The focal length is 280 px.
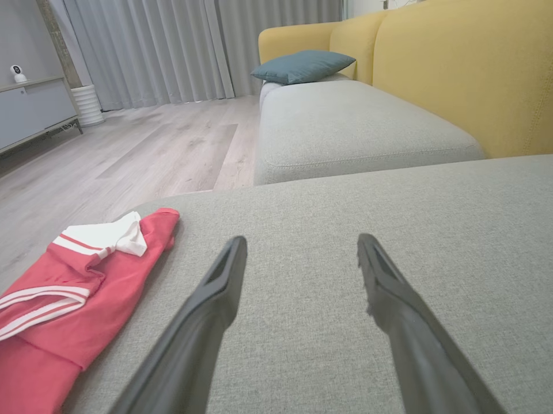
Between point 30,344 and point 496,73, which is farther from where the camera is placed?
point 496,73

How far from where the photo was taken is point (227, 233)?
35.7cm

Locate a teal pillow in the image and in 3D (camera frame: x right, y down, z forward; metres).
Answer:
(300, 66), at (0.142, -0.806, 1.628)

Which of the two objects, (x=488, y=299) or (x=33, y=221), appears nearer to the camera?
(x=488, y=299)

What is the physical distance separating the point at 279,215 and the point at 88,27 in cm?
415.9

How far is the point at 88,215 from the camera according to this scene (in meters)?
1.283

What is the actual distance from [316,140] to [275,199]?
1.089 feet

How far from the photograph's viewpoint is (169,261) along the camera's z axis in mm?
327

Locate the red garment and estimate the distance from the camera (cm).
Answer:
[59, 305], 23.8 cm

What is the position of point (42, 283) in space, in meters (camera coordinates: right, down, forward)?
(-0.209, 0.069, 0.259)

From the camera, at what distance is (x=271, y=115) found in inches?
40.36

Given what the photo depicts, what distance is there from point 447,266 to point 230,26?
3818mm

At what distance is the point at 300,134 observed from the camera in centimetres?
73.6

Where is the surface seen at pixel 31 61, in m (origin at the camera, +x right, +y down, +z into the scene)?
(-2.206, -1.321, 2.658)

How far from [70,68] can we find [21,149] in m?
0.963

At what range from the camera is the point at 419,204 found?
34.5 centimetres

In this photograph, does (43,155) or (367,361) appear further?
(43,155)

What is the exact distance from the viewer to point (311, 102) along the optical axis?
41.42 inches

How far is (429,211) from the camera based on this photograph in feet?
1.076
